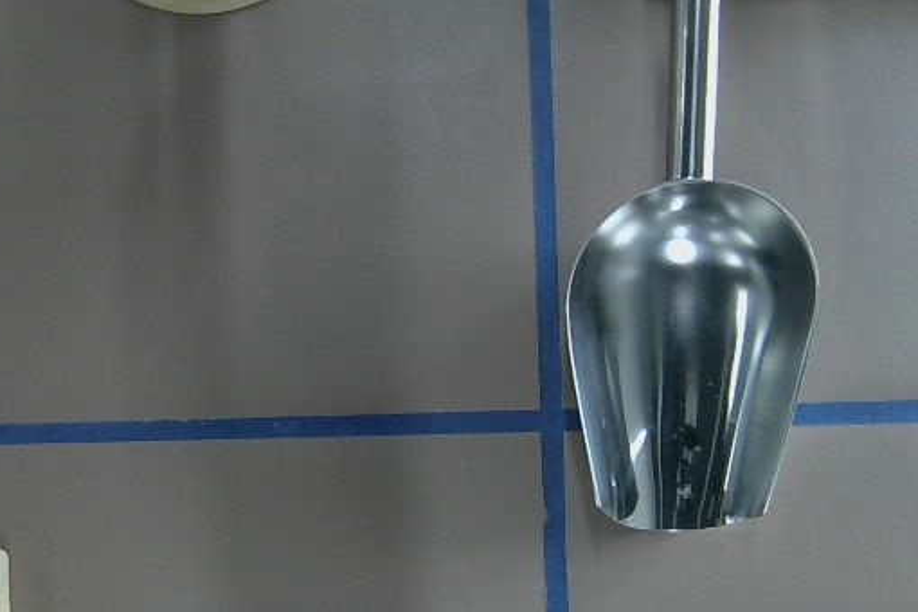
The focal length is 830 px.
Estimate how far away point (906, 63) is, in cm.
36.5
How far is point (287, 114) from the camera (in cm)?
39.6
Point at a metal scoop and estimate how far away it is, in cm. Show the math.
Position in the image: (695, 278)
Edges: (598, 228), (811, 261)
Size in the image = √((811 − 598)² + (261 − 228)²) = 216 px
Real size ≈ 8.3 cm
Depth = focal length × real size ÷ size in the image = 830 × 8.3 ÷ 216 = 31.9 cm
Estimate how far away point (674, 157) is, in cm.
33.0
